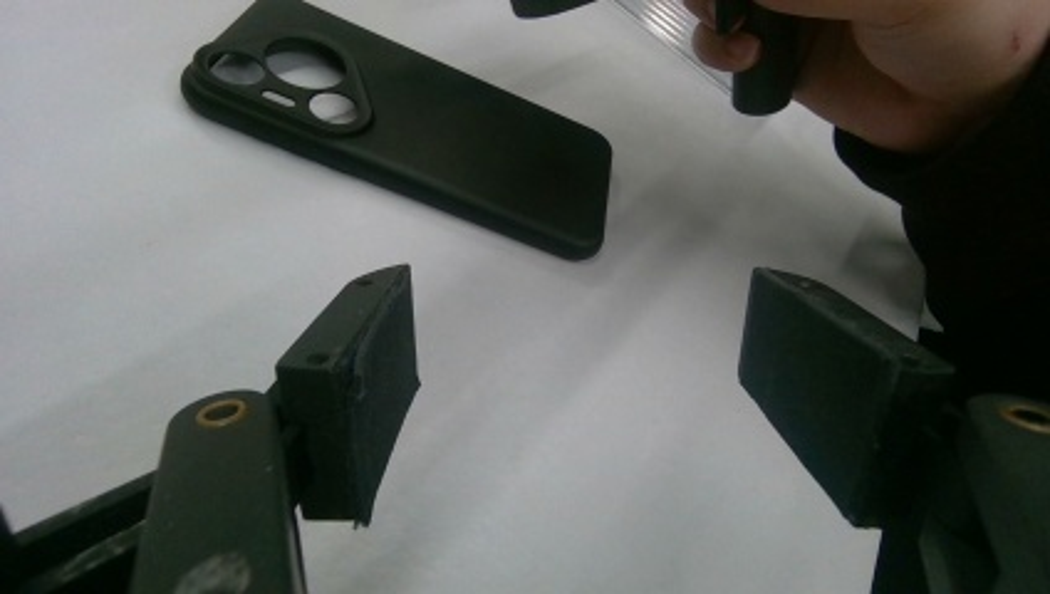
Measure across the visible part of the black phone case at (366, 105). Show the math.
Physical span ≈ 15.9 cm
Endpoints: (213, 42), (604, 203)
Apparent span = sqrt((604 - 213)^2 + (203 - 42)^2) = 423 px
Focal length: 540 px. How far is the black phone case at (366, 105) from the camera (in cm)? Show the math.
Depth = focal length * physical span / apparent span = 540 * 15.9 / 423 = 20.3 cm
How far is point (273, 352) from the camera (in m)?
0.154
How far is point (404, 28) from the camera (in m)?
0.257
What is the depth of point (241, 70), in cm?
19.7
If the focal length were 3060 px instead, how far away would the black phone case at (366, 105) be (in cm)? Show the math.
Depth = focal length * physical span / apparent span = 3060 * 15.9 / 423 = 115.0 cm
